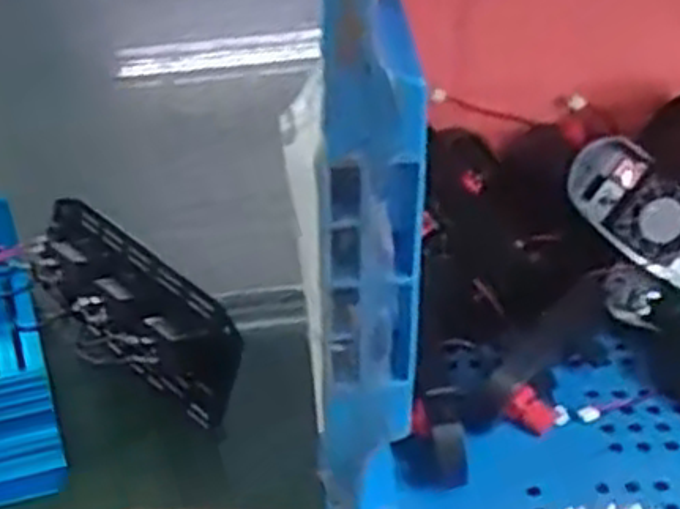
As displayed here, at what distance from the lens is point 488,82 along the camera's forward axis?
0.657 m

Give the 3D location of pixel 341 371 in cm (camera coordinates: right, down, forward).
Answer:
(0.0, 4.4, 39.0)

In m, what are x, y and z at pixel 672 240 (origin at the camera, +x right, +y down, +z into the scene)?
(0.183, -0.006, 0.596)

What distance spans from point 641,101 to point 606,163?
0.083 meters

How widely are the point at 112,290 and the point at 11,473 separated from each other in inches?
4.78

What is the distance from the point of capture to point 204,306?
57.9 centimetres

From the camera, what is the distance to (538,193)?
643mm

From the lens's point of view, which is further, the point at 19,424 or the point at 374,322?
the point at 19,424

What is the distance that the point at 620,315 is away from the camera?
0.618m

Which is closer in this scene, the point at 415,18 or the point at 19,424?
the point at 19,424

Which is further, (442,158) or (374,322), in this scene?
(442,158)

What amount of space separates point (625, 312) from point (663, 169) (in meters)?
0.086

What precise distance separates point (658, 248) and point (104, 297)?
31.6 centimetres

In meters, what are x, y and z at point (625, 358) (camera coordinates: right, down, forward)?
(0.167, 0.062, 0.623)

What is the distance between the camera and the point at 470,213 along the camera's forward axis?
61.3cm

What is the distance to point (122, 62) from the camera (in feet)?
3.686

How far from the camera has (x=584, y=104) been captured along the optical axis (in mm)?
650

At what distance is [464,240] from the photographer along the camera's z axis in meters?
0.609

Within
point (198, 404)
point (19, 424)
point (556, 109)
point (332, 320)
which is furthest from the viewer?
point (556, 109)

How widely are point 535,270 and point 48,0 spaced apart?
91.1 centimetres

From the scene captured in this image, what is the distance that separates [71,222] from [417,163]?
38.0 cm

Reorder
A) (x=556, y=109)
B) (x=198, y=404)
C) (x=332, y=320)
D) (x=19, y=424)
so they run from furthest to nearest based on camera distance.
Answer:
(x=556, y=109)
(x=198, y=404)
(x=19, y=424)
(x=332, y=320)

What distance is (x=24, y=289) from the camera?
620mm
